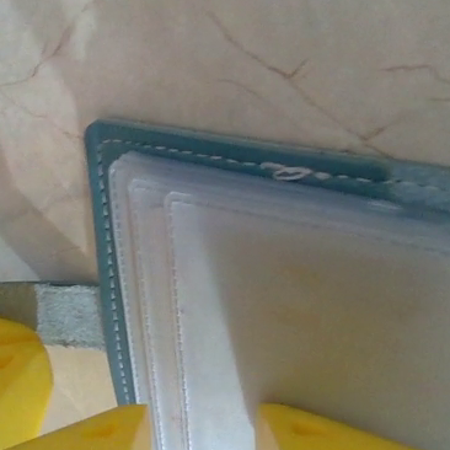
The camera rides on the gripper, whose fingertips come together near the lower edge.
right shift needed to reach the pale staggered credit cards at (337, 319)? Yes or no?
Yes

